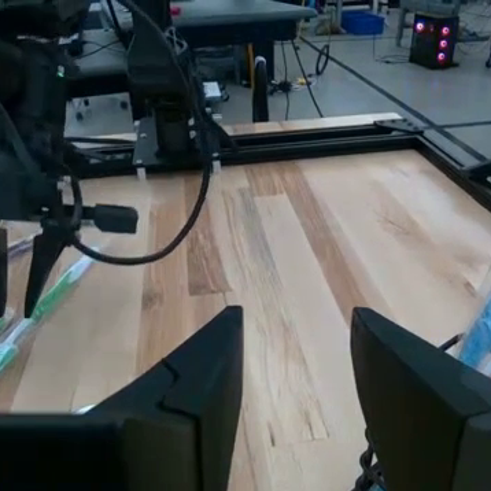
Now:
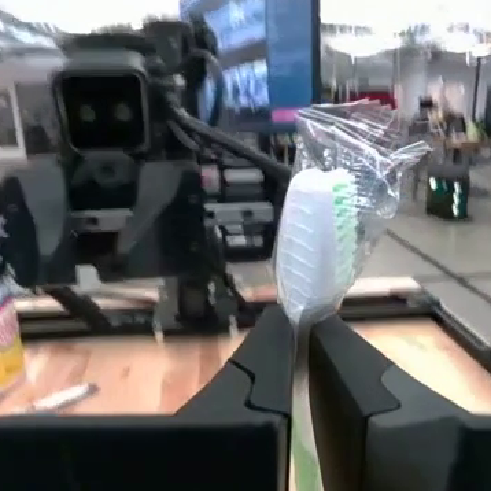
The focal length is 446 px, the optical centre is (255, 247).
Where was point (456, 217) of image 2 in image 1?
[440, 65]
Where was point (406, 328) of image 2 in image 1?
[389, 158]
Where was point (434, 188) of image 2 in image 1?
[419, 31]
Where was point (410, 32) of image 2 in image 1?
out of view
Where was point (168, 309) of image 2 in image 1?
[147, 145]
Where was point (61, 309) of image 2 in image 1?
hidden
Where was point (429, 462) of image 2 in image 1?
on the gripper
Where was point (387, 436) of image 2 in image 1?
on the gripper
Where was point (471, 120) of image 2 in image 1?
out of view
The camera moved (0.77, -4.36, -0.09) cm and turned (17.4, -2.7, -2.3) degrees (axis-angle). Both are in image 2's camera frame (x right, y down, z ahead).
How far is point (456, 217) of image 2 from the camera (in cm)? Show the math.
Same point in image 1: (440, 65)
Lens distortion: small
Corrected for the turn = (440, 65) rotated by (-17.4, 2.7, 2.3) degrees = (455, 215)
Disparity in y = 215 - 217 = -2 px, too small to triangulate
Estimated depth ≈ 478.3 cm
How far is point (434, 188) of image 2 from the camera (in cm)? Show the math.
Same point in image 1: (419, 31)
Lens distortion: small
Corrected for the turn = (419, 31) rotated by (-17.4, 2.7, 2.3) degrees = (433, 185)
Disparity in y = 185 - 188 = -3 px, too small to triangulate
Estimated depth ≈ 492.5 cm
